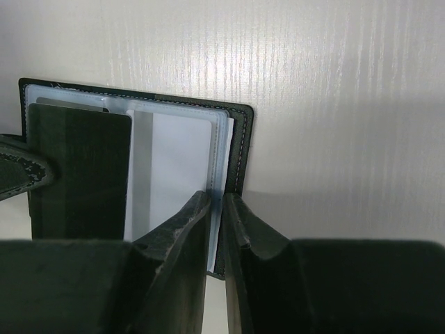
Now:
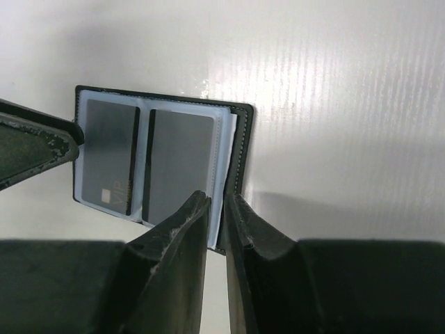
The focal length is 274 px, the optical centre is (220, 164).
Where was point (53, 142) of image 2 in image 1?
moved
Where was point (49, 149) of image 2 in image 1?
moved
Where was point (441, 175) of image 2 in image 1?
[342, 186]
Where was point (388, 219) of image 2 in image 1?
[296, 232]
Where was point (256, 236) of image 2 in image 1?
on the gripper
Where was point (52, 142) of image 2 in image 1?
moved
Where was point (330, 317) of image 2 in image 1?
on the gripper
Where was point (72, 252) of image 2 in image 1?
on the gripper
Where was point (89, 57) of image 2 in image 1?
out of view
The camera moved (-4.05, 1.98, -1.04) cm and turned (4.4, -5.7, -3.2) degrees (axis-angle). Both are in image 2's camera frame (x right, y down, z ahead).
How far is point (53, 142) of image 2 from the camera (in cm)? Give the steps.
Same point in image 1: it moved, so can't triangulate
Depth by eye ≈ 13.8 cm
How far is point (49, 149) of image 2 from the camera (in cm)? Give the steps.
Same point in image 1: it moved, so can't triangulate
Depth by eye ≈ 13.7 cm
